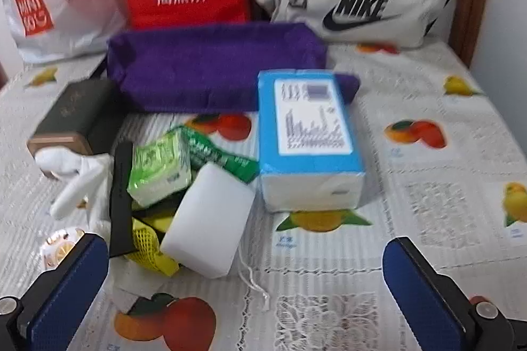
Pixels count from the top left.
How far does the white sponge block @ (207, 227) lie from the point of view of this shot (mm)?
240 millimeters
Looking at the white sponge block @ (207, 227), how wide is it (mm)?
53 millimeters
Along the viewing direction, how far away is the purple fabric tray (mm)?
495 millimeters
